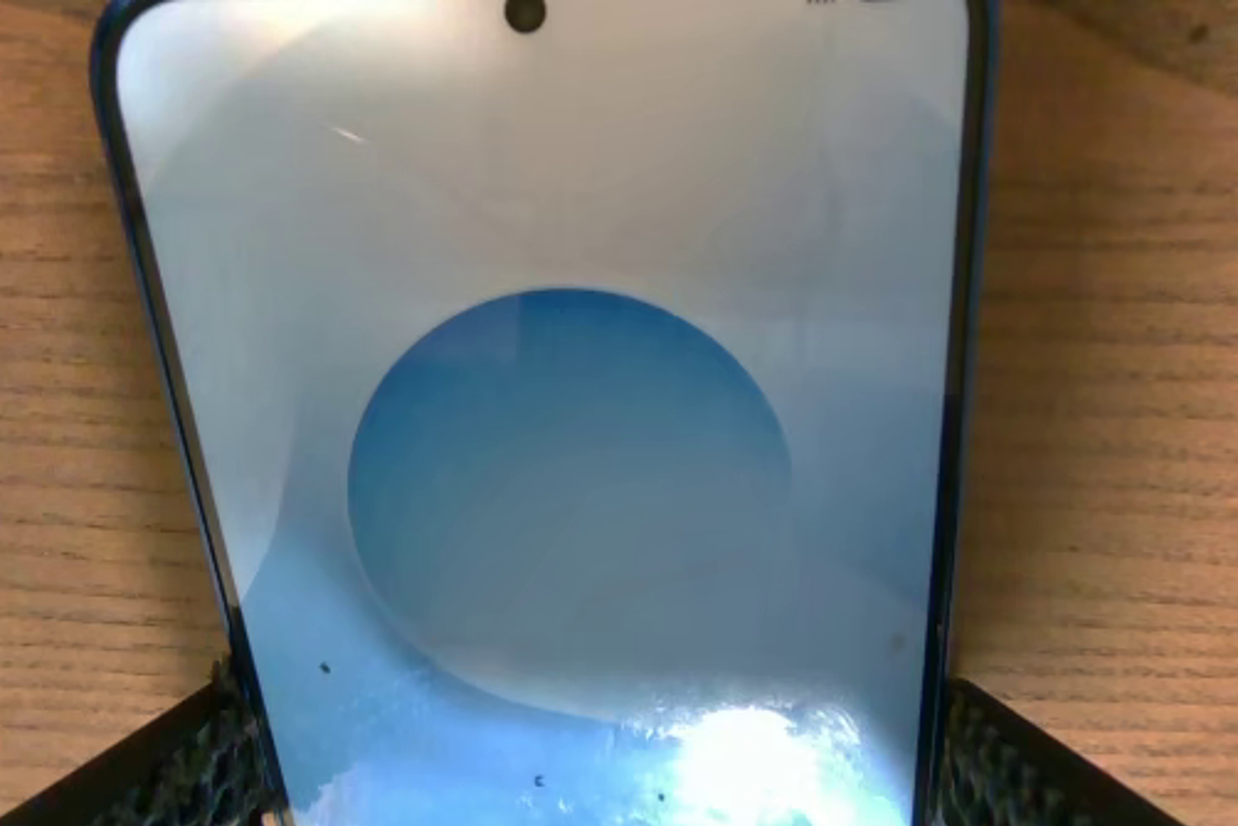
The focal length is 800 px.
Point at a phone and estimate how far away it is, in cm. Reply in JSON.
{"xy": [553, 237], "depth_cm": 7.4}
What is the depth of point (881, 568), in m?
0.083
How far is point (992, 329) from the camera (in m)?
0.081
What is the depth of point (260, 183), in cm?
7.3
